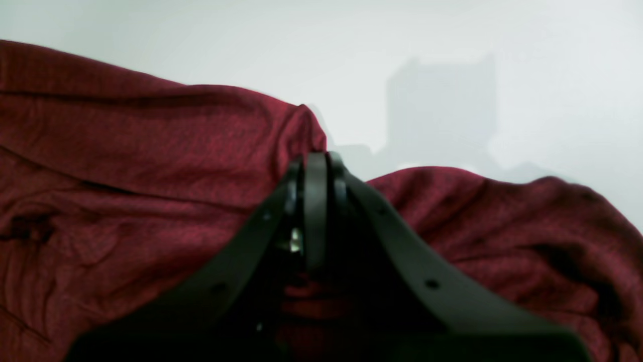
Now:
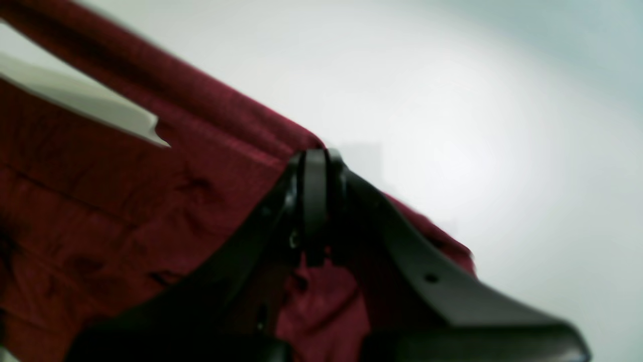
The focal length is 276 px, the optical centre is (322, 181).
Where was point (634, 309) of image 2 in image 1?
out of view
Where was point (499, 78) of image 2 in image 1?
out of view
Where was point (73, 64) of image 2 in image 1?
out of view
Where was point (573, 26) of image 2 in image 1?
out of view
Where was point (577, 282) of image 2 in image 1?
out of view
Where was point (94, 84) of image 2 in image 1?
out of view
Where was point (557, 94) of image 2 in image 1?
out of view
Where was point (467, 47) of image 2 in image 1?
out of view
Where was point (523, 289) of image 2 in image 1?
out of view
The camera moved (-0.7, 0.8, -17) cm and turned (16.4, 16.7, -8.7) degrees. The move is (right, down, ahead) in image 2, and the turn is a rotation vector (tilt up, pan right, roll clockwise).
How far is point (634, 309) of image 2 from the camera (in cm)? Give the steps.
Match in image 1: out of view, so can't triangulate
Depth by eye ≈ 28.0 cm
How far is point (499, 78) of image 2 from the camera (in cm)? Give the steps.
Match in image 1: out of view, so can't triangulate
Depth by eye ≈ 29.6 cm
